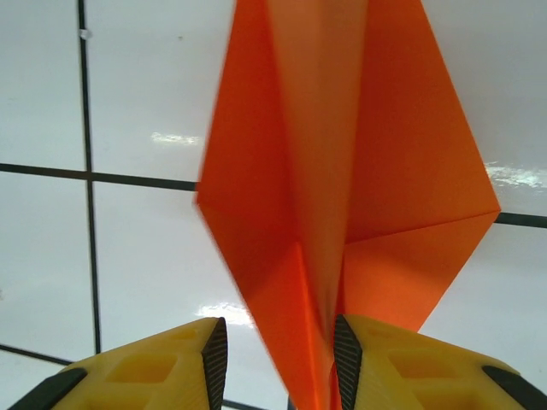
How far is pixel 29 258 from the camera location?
0.551 feet

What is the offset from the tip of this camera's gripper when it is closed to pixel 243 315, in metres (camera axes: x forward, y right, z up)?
(0.052, -0.015, -0.012)

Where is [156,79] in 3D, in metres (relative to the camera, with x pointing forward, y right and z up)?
(0.135, -0.047, 0.052)

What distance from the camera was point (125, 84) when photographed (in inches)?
5.44

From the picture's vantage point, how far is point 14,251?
170mm

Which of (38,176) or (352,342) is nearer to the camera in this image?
(352,342)

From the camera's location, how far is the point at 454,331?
0.413 ft

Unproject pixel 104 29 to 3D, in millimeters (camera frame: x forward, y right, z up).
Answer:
(136, -68, 73)

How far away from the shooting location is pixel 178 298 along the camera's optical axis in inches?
5.97

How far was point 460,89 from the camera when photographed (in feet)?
0.36

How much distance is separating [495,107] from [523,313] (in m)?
0.07

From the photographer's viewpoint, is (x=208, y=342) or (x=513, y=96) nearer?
(x=208, y=342)

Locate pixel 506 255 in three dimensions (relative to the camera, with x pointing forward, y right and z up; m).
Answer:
(0.117, 0.081, -0.016)

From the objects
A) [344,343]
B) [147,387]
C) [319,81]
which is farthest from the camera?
[319,81]

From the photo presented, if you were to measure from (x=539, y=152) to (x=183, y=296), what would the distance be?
0.15 metres

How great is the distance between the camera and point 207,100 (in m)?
0.13

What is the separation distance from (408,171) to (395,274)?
0.120ft

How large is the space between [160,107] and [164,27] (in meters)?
0.03

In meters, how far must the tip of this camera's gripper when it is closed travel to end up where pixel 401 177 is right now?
0.07

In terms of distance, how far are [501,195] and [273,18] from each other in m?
0.10

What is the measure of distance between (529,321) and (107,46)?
19.2 cm

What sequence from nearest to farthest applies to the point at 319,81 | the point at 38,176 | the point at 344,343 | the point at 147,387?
the point at 147,387 < the point at 344,343 < the point at 319,81 < the point at 38,176

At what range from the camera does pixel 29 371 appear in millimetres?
183

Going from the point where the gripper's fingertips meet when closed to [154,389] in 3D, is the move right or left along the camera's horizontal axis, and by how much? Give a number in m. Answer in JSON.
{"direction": "left", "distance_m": 0.022}

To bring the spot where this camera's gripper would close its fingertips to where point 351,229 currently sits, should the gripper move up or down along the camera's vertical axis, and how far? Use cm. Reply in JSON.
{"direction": "up", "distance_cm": 2.7}

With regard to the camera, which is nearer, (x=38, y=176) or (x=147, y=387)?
(x=147, y=387)

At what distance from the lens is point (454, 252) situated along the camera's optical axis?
0.12 meters
